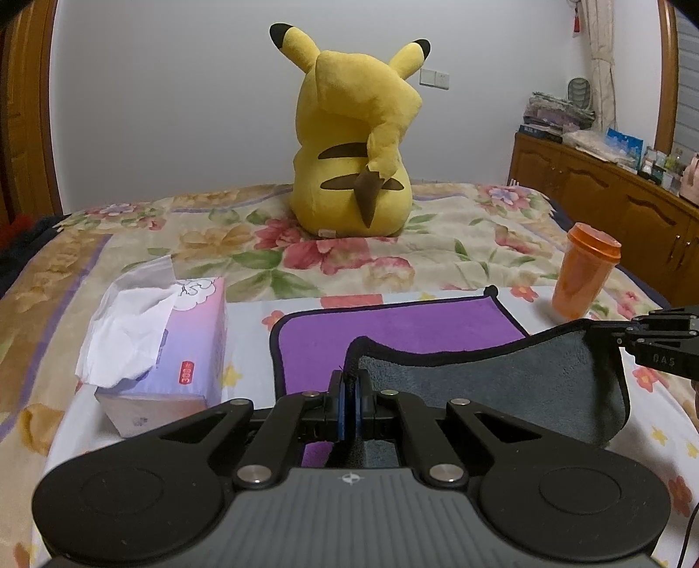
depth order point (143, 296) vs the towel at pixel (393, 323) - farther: the towel at pixel (393, 323)
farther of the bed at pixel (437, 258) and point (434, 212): point (434, 212)
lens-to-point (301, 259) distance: 51.2 cm
